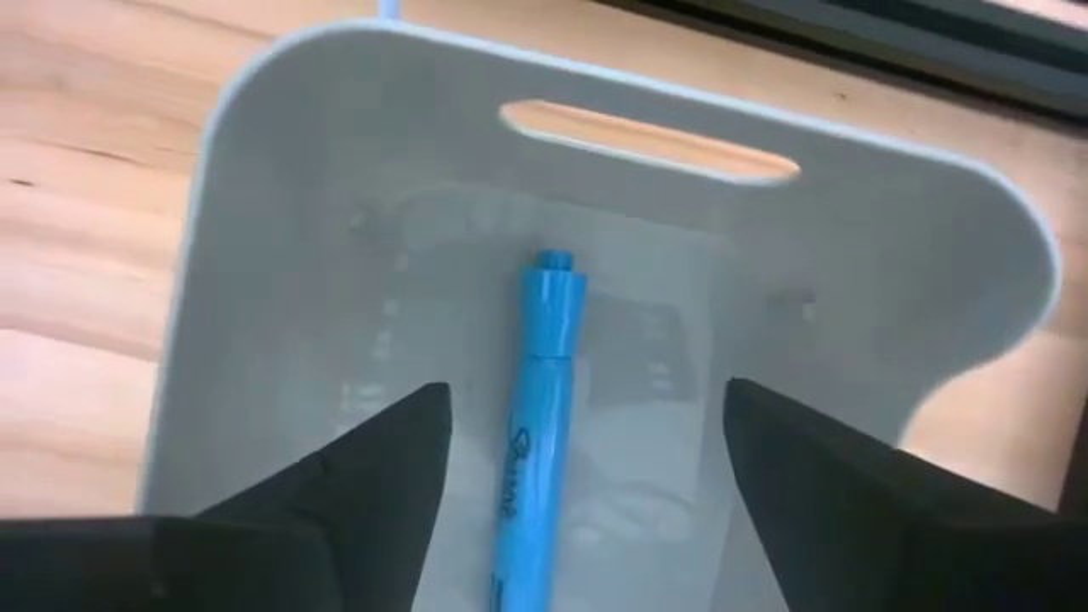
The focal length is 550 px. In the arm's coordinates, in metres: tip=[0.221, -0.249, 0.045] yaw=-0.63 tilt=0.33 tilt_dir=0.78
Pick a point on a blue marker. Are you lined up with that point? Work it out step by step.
Blue marker: pixel (543, 408)
Spot straight below the gripper: (570, 373)
Gap right in the picture ≈ -0.007 m
Gap up in the picture ≈ -0.009 m
Picture right, in the arm's axes = (cos(yaw), sin(yaw)) = (cos(-0.63), sin(-0.63)) = (0.808, -0.589)
Picture up, in the arm's axes = (-sin(yaw), cos(yaw)) = (0.589, 0.808)
Move = gap right · picture right + gap up · picture up = -0.007 · (0.808, -0.589) + (-0.009) · (0.589, 0.808) = (-0.011, -0.003) m
Goal = tip + move = (0.221, -0.249) + (-0.011, -0.003) = (0.210, -0.252) m
Length of the move = √((-0.011)² + (-0.003)²) = 0.011 m
Lined up (within 0.02 m)? 0.011 < 0.02, so yes
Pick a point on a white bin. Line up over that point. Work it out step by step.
White bin: pixel (340, 102)
Spot straight below the gripper: (570, 373)
Gap right in the picture ≈ -0.043 m
Gap up in the picture ≈ 0.053 m
Picture right, in the arm's axes = (cos(yaw), sin(yaw)) = (cos(-0.63), sin(-0.63)) = (0.808, -0.589)
Picture up, in the arm's axes = (-sin(yaw), cos(yaw)) = (0.589, 0.808)
Move = gap right · picture right + gap up · picture up = -0.043 · (0.808, -0.589) + 0.053 · (0.589, 0.808) = (-0.004, 0.068) m
Goal = tip + move = (0.221, -0.249) + (-0.004, 0.068) = (0.217, -0.181) m
Length of the move = √((-0.004)² + 0.068²) = 0.068 m
Lined up to begin with (within 0.02 m)? 0.068 ≥ 0.02, so no
